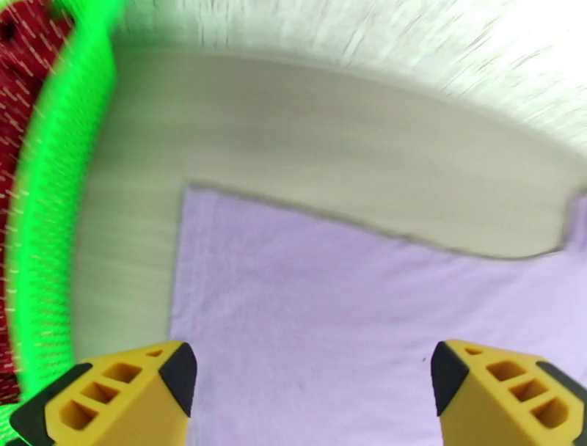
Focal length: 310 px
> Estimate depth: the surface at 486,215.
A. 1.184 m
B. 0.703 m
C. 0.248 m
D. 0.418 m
C
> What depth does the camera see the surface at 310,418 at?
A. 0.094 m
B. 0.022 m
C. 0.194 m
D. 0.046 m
C
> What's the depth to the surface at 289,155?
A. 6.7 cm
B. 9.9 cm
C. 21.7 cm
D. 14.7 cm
C
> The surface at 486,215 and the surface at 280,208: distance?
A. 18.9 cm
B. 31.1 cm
A
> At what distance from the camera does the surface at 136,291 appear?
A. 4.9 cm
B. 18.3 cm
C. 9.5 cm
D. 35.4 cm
B
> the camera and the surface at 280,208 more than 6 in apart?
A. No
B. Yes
B
